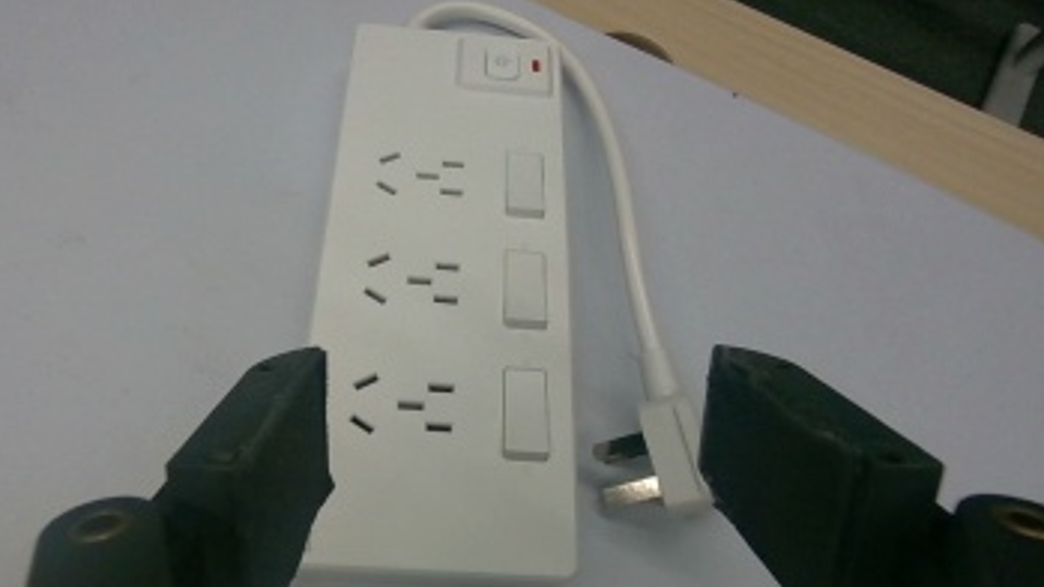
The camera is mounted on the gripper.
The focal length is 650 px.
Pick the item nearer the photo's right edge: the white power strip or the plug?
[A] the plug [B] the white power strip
A
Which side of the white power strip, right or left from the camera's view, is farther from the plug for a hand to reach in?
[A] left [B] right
A
